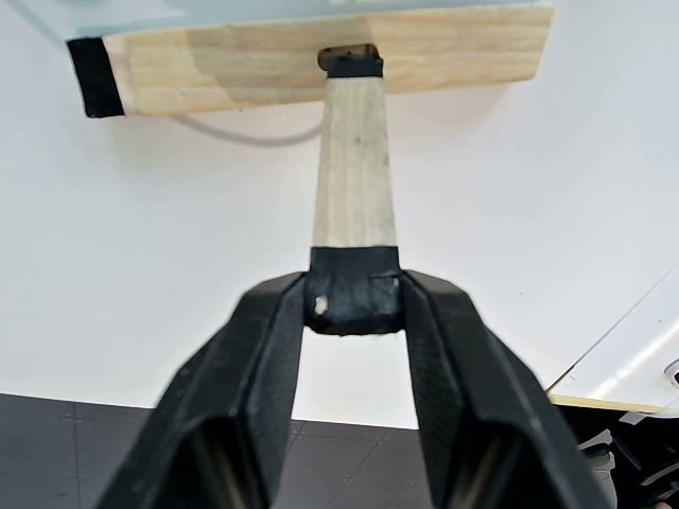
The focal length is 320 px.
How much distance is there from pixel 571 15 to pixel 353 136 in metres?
0.173

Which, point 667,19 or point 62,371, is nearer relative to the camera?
point 667,19

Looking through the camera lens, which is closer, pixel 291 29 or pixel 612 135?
pixel 291 29

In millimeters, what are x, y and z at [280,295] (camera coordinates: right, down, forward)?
(-15, 6, 78)

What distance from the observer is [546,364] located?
14.62 inches

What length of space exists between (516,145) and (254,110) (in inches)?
6.66

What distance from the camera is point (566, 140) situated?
0.221 meters

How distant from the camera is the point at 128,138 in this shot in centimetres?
17.7

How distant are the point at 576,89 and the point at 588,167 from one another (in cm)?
6.0

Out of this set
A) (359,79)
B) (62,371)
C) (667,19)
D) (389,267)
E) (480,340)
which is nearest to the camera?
(480,340)

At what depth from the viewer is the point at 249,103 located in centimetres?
16.1

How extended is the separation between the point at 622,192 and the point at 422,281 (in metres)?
0.269

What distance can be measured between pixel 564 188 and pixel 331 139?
0.712 ft

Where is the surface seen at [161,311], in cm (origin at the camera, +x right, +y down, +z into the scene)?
(-13.8, 3.1, 24.4)

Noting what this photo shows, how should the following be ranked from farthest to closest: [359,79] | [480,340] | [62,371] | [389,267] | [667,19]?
[62,371] > [667,19] > [359,79] > [389,267] > [480,340]

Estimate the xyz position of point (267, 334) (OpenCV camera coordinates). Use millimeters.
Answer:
(-15, 13, 64)

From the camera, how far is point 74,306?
23.0 cm

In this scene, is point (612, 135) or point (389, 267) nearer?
point (389, 267)

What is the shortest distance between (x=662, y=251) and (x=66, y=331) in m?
0.515

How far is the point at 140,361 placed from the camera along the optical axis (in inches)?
10.54

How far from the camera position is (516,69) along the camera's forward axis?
166 mm

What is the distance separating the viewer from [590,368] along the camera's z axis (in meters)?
0.394

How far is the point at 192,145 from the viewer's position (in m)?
0.185
